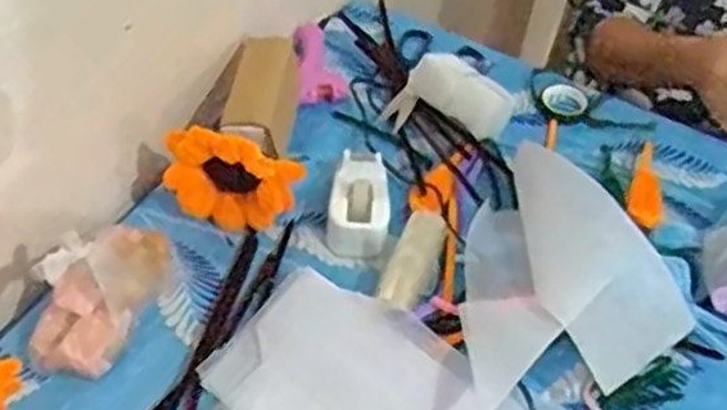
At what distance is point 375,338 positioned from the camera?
2.311ft

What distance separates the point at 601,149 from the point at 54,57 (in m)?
0.547

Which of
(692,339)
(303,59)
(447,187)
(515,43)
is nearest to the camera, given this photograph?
(692,339)

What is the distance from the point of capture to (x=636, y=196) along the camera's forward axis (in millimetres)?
839

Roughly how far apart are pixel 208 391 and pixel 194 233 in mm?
174

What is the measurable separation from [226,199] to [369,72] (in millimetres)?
238

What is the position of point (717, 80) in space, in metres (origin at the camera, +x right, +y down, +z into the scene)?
(0.367, -0.129, 0.914)

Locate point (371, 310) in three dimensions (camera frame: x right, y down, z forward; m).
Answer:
(0.007, 0.085, 0.712)

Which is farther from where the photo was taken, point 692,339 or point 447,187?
point 447,187

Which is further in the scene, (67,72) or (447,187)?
(447,187)

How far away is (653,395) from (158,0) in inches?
20.61

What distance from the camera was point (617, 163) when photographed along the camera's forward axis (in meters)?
0.900

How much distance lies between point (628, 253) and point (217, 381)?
343mm

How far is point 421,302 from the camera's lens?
73.8cm

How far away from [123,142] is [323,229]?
19.5cm

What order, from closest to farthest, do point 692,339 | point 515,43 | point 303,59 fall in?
point 692,339, point 303,59, point 515,43

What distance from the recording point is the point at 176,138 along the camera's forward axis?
75.2 cm

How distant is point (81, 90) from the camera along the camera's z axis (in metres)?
0.707

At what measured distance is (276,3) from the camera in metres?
0.918

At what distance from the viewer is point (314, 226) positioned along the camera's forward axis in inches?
31.86

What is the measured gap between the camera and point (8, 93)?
0.637 meters

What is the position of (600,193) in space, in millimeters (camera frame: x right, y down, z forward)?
(204, -10, 762)
